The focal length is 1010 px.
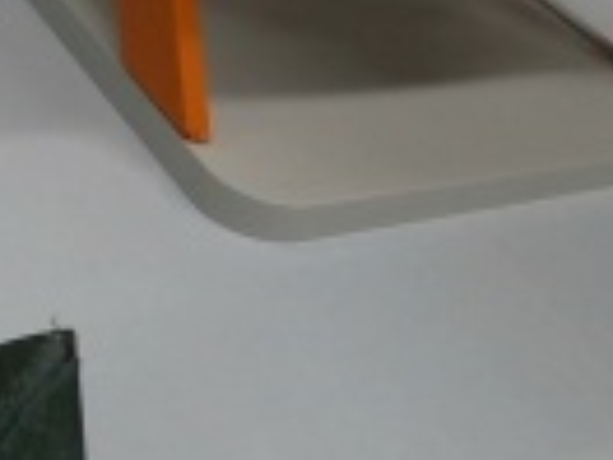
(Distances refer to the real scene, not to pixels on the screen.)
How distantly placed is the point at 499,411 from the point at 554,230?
0.10 metres

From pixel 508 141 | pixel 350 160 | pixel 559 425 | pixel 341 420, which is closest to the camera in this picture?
pixel 341 420

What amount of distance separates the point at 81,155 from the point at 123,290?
0.174 feet

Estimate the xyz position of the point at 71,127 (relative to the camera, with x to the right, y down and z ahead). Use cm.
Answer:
(-6.3, -2.7, 27.9)

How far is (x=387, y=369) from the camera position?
0.782 feet

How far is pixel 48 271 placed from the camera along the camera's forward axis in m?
0.23

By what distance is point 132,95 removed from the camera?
286 millimetres

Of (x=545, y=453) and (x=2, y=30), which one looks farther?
(x=2, y=30)

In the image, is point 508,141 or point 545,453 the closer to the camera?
point 545,453

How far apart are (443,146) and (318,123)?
1.65 inches

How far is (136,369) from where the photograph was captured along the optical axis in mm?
214

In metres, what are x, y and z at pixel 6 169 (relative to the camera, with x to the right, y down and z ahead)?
(-0.074, -0.015, 0.256)

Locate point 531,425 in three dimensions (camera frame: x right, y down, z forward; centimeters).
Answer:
(5.5, 4.7, 23.8)

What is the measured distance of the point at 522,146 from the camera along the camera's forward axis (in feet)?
1.10

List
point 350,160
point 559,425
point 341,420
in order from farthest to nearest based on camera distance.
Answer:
1. point 350,160
2. point 559,425
3. point 341,420

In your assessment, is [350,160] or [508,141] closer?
[350,160]

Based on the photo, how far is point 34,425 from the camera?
8.6 centimetres

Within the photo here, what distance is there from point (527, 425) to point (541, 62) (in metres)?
0.20

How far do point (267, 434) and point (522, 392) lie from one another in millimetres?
73

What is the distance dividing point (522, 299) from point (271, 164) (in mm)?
79

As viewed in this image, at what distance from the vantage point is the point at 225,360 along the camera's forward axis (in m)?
0.22

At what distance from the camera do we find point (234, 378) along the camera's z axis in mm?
221

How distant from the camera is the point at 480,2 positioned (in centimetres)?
43.0
